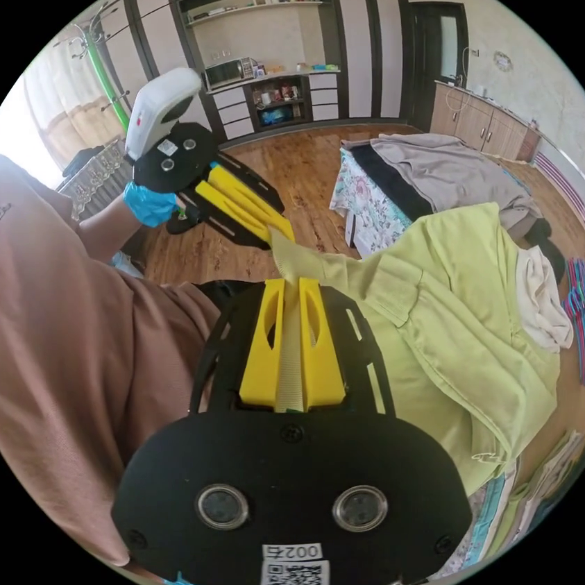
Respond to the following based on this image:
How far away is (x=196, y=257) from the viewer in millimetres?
1283

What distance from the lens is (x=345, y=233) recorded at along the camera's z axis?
112.3 centimetres

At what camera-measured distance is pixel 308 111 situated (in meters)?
1.87

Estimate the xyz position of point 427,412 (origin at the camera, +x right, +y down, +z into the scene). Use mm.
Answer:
(198, 179, 213)

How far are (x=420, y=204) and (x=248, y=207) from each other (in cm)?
49.5

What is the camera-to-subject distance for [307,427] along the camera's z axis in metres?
0.05

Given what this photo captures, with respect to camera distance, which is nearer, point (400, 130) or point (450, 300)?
point (450, 300)

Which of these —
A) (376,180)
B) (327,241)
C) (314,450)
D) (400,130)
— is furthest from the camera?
(400,130)

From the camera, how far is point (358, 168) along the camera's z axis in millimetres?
599

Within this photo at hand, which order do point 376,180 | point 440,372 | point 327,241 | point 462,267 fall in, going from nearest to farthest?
point 440,372
point 462,267
point 376,180
point 327,241

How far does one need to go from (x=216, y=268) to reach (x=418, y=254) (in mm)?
1156

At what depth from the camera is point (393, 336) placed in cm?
24.5

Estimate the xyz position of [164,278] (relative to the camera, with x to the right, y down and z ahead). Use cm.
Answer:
(-94.3, -9.2, 124.3)

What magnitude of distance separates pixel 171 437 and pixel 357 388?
0.207ft

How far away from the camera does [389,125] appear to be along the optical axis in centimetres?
202.4

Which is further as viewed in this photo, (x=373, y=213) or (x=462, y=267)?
(x=373, y=213)

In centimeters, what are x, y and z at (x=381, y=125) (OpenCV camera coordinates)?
(131.9, -241.6, 201.8)

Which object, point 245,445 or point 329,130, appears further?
point 329,130

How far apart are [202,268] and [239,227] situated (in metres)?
1.24

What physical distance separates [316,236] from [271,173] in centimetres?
96.2

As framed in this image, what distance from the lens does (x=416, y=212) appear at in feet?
1.38

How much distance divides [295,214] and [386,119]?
251.6 cm

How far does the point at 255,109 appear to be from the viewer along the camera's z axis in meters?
1.77
